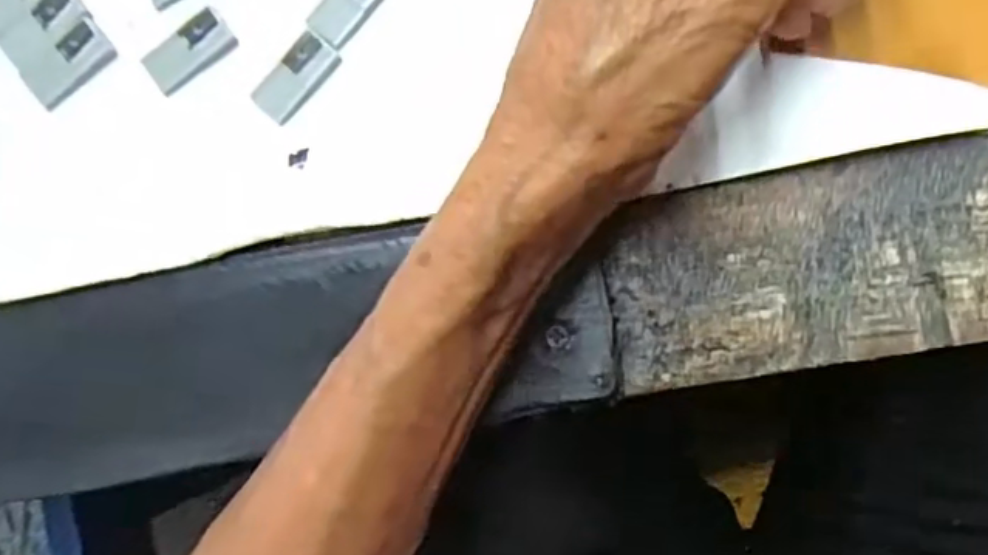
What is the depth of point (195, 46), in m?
0.256
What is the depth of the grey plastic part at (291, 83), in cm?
25.5
